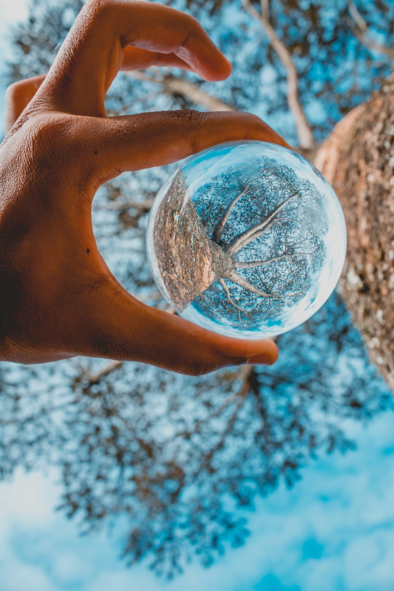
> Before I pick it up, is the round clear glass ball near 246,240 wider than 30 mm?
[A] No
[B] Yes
B
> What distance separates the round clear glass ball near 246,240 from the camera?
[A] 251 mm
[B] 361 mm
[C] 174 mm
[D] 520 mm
C
